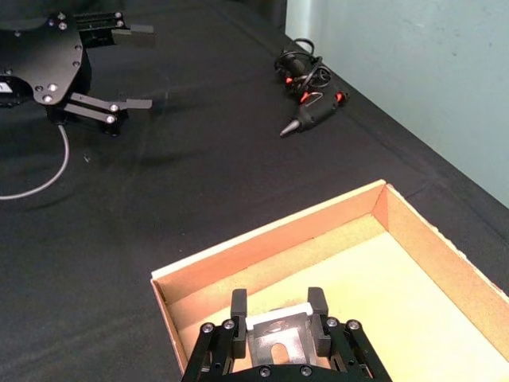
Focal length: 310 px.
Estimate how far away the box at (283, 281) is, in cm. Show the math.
True span ≈ 22.7 cm
Endpoints: (151, 281), (489, 281)
Span in pixels = 489 - 151 = 338 px
Depth = focal length · true span / span in pixels = 310 · 22.7 / 338 = 20.8 cm
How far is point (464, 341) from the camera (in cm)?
22.2
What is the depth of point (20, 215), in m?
0.273
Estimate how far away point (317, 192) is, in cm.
31.1
